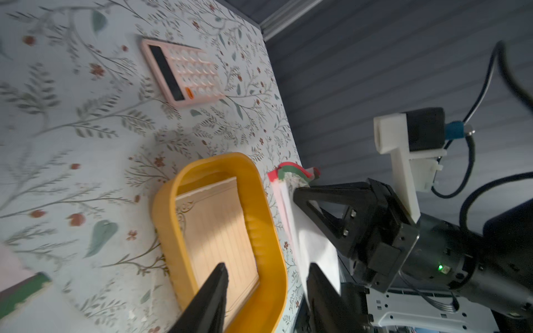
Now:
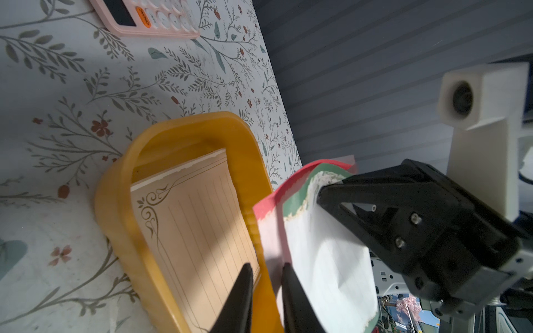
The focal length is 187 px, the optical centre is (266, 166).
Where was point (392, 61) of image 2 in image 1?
[392, 105]
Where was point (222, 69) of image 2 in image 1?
[240, 117]
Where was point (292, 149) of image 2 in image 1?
hidden
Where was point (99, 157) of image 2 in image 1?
[156, 179]
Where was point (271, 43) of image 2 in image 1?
[287, 89]
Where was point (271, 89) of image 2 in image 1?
[283, 128]
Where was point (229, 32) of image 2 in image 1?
[248, 89]
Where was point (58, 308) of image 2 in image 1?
[127, 266]
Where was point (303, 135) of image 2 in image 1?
[313, 166]
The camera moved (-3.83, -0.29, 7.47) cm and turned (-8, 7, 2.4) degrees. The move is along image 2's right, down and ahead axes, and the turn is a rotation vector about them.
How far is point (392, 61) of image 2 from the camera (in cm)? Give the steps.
Same point in image 1: (392, 105)
Lens distortion: small, but non-square pixels can throw off triangulation
Depth by eye ≈ 49.8 cm
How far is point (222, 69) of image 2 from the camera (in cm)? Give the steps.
Same point in image 1: (240, 117)
Lens distortion: small, but non-square pixels can throw off triangulation
Depth by eye ≈ 30.9 cm
